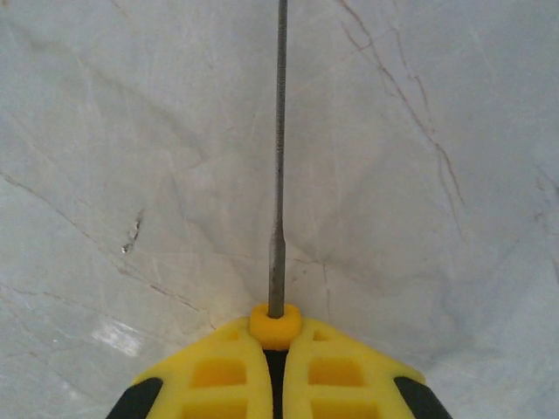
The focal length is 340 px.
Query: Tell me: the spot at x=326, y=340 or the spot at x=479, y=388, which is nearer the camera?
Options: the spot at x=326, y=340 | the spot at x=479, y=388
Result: the spot at x=326, y=340
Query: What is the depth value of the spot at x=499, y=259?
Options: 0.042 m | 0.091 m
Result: 0.091 m
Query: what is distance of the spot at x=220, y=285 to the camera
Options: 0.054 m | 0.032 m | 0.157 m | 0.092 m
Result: 0.092 m
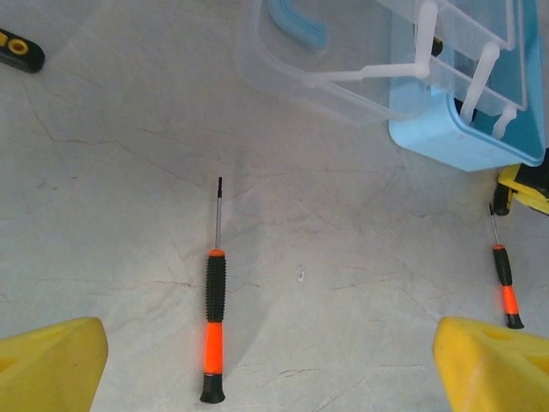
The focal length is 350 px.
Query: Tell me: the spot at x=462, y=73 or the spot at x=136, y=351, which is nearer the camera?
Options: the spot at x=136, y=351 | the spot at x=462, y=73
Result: the spot at x=136, y=351
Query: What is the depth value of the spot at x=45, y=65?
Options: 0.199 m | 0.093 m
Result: 0.199 m
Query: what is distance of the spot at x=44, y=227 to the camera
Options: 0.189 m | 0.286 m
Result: 0.189 m
